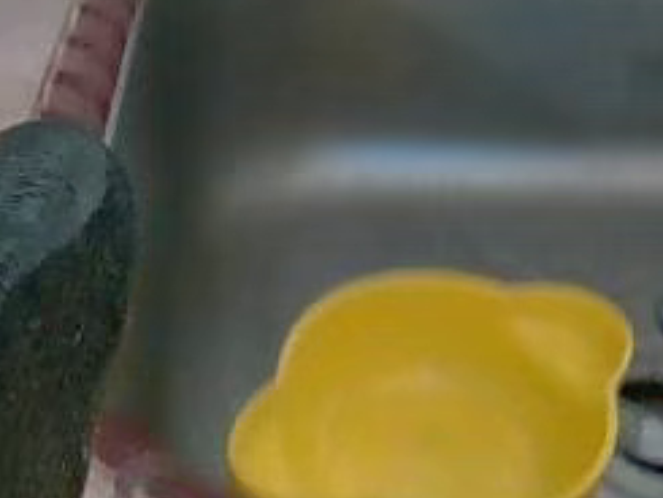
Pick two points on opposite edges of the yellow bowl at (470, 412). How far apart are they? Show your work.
Actual span ≈ 11.0 cm
Edges: (262, 389), (617, 429)
Span in the image = √((617 - 262)² + (429 - 389)²) = 357 px
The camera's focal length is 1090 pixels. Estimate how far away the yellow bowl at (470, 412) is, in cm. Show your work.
Distance = focal length × actual span / span in the image = 1090 × 11.0 / 357 = 33.6 cm
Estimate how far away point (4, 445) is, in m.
0.070
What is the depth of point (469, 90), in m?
0.488
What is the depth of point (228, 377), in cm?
38.4
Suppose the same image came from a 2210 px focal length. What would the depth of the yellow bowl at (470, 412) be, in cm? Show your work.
Distance = focal length × actual span / span in the image = 2210 × 11.0 / 357 = 68.1 cm
